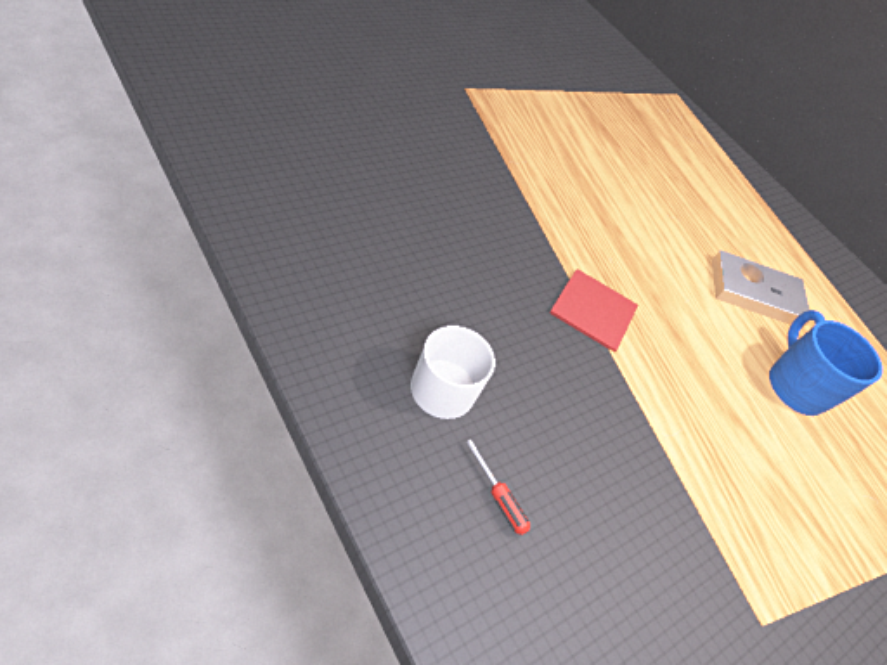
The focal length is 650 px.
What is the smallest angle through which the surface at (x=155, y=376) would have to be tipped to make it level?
0°
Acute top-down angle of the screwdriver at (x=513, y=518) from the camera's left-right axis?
59°
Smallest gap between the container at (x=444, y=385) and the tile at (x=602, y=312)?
4.6 in
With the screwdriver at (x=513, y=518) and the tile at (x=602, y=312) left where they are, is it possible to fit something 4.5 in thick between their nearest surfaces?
yes
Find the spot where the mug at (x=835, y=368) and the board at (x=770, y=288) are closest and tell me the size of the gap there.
1.2 in
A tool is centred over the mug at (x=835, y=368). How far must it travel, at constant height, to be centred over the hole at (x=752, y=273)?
5.4 in
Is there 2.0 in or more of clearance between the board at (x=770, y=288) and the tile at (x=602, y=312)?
yes
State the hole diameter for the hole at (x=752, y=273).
1.1 in
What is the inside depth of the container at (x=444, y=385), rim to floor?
1.8 in
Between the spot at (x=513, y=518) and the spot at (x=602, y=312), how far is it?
9.6 in
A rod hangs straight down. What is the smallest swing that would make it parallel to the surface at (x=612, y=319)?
90°
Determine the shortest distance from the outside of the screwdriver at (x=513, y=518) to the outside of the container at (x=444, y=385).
1.0 in
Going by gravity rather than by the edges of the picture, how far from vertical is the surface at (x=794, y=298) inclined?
90°
